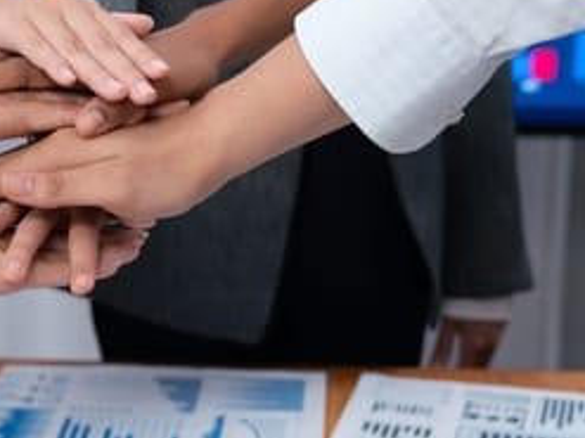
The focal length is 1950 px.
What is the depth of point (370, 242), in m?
1.77
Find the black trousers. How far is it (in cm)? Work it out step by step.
Pixel: (318, 280)
Edges: (107, 358), (410, 226)
Size in the image = sqrt((410 - 107)^2 + (358 - 226)^2) = 331 px
True size: about 30.3 cm
Depth = focal length * true size / size in the image = 1950 * 30.3 / 331 = 178.5 cm
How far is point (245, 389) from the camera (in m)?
1.53
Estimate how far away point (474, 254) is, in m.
1.84
